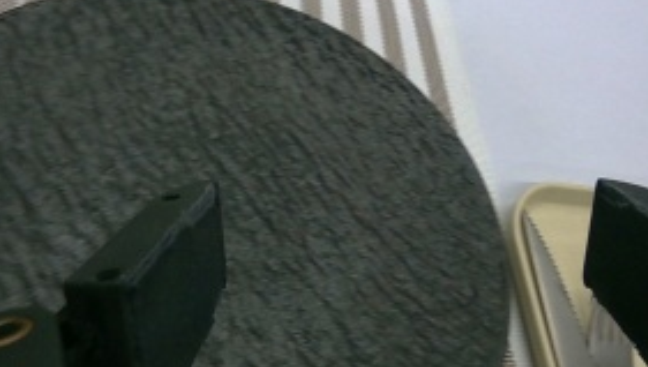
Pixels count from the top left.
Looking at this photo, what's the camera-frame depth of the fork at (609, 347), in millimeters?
211 millimeters

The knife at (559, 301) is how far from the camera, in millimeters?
215 millimeters

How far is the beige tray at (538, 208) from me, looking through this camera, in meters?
0.240 meters

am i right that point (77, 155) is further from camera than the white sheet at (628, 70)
no

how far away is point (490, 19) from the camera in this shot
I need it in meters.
0.318 meters

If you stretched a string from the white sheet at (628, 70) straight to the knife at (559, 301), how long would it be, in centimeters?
21.8 centimeters

